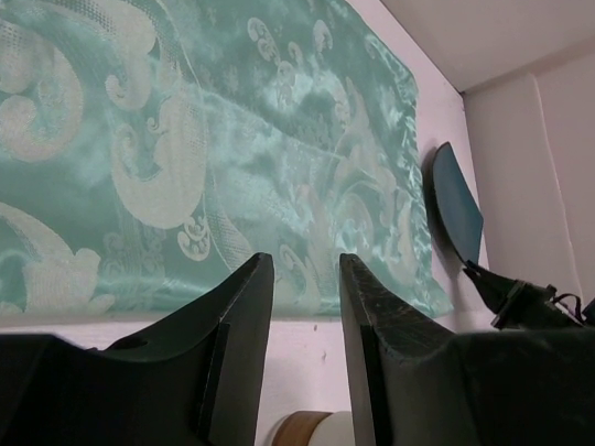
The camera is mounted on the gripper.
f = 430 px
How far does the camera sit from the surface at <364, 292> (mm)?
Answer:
approximately 103 mm
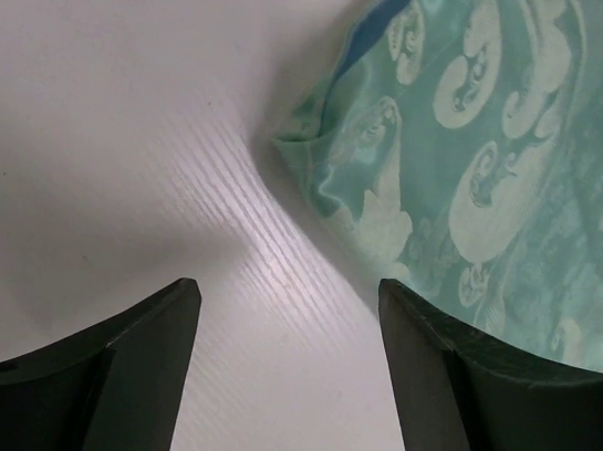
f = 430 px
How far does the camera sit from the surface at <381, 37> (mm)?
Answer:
approximately 172 mm
